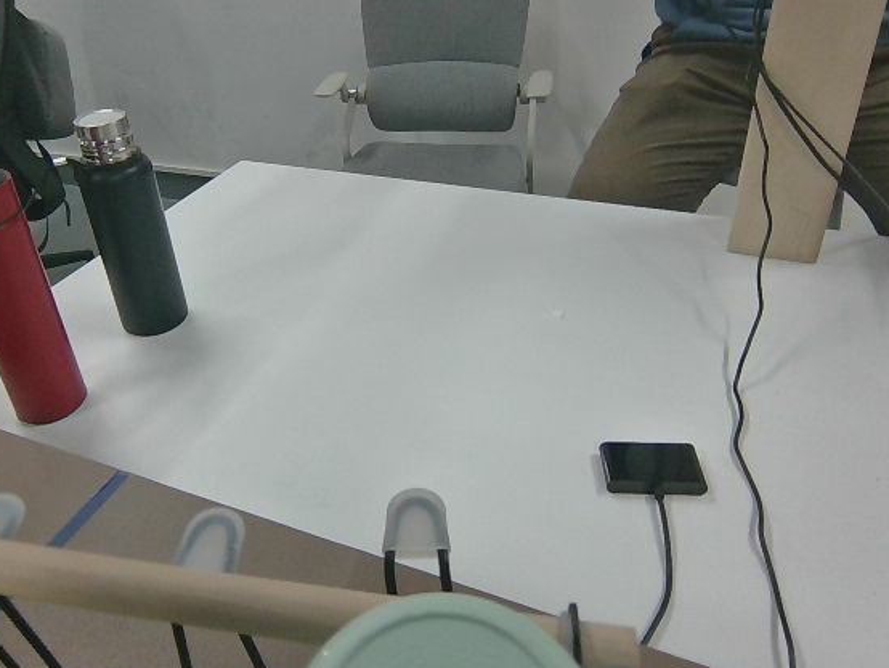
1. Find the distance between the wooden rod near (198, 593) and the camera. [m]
0.204 m
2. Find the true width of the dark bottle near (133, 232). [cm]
6.7 cm
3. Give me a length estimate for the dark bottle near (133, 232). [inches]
9.2 in
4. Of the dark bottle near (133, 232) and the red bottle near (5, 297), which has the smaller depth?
the red bottle
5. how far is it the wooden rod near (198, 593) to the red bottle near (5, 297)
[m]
0.493 m
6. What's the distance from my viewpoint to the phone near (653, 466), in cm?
57.8 cm
